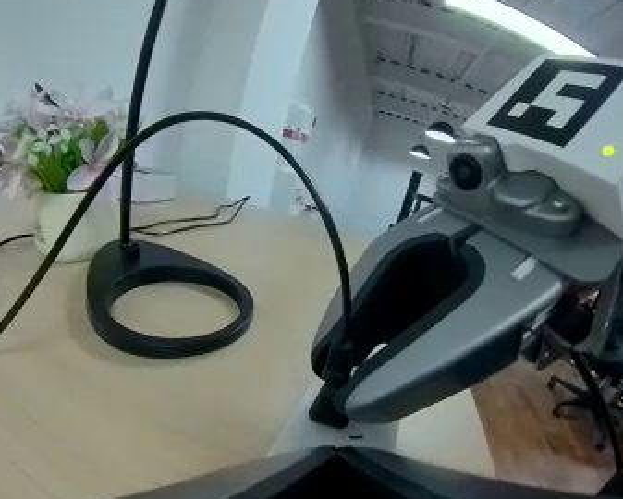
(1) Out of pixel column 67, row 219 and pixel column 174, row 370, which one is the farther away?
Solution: Measured from the camera, the farther of pixel column 67, row 219 and pixel column 174, row 370 is pixel column 67, row 219.
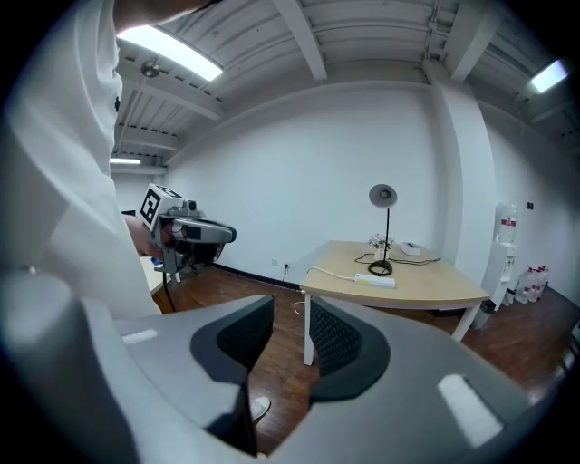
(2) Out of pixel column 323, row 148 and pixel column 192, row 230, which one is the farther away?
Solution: Measured from the camera, the farther of pixel column 323, row 148 and pixel column 192, row 230 is pixel column 323, row 148.
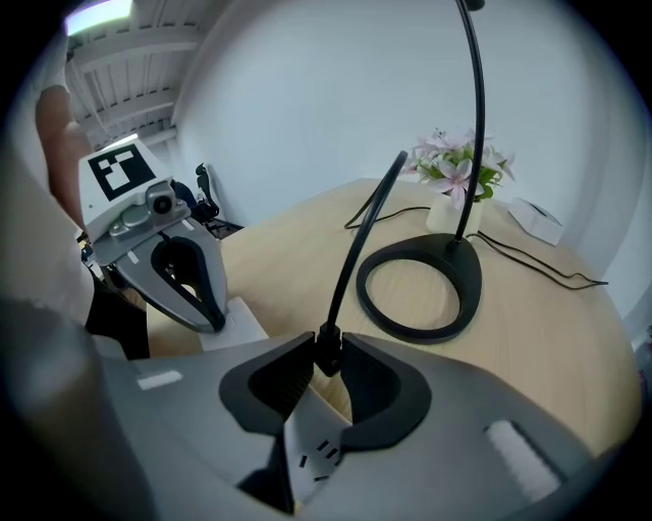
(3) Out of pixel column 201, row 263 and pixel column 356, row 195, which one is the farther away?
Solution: Measured from the camera, the farther of pixel column 201, row 263 and pixel column 356, row 195 is pixel column 356, row 195.
